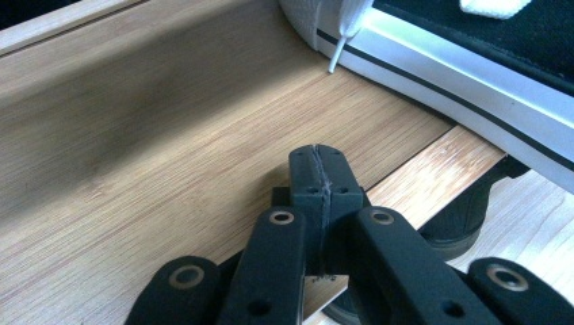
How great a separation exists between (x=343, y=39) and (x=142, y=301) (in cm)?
12.4

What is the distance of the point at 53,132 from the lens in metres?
0.136

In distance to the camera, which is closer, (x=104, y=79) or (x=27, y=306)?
(x=27, y=306)

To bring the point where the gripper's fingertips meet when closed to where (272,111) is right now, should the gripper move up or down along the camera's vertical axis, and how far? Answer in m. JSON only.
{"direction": "up", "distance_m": 0.031}

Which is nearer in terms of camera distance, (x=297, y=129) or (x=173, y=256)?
(x=173, y=256)

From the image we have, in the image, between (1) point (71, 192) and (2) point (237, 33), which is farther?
(2) point (237, 33)

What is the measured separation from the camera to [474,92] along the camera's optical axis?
0.342 feet

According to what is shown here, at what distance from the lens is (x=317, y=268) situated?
0.259ft

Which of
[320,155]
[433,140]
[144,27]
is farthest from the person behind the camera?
[144,27]

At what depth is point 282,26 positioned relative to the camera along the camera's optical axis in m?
0.165

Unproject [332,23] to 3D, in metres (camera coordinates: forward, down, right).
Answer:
(0.134, -0.064, 0.021)

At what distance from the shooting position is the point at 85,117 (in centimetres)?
14.0

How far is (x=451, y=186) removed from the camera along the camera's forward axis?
104mm

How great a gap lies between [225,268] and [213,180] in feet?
0.187

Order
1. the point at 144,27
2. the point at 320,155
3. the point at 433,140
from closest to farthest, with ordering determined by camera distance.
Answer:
the point at 320,155 < the point at 433,140 < the point at 144,27

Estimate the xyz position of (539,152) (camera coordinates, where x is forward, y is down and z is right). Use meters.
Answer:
(0.101, -0.004, 0.087)

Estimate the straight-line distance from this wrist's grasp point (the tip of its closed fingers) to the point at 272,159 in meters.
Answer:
0.019

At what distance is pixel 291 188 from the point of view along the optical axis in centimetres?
7.7

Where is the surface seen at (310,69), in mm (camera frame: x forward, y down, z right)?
(146, -46, 12)

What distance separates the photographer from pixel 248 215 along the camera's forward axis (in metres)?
0.108

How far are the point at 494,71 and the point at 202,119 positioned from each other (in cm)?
11.5

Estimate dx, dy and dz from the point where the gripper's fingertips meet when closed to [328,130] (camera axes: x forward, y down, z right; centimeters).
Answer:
(1.2, -2.1, 0.8)

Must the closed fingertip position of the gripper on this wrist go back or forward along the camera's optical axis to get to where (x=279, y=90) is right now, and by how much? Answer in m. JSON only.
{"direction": "forward", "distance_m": 0.026}

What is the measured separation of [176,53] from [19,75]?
0.087 metres

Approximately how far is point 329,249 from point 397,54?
3.35 inches

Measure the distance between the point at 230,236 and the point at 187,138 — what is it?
0.164 feet

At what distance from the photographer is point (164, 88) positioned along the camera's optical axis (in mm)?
146
